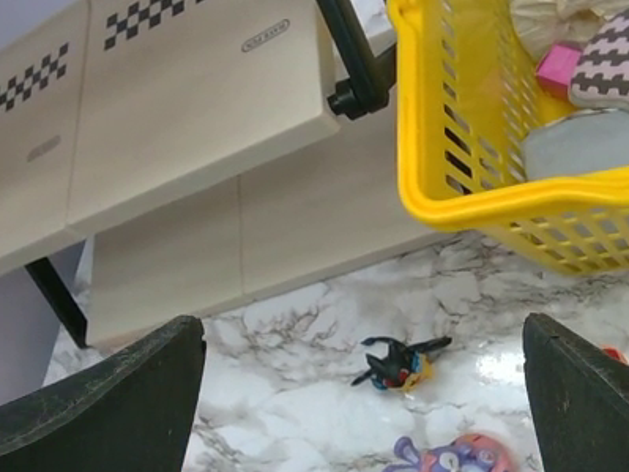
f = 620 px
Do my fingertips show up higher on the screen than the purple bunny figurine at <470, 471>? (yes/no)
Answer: yes
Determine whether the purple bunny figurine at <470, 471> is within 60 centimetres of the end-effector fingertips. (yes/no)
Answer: yes
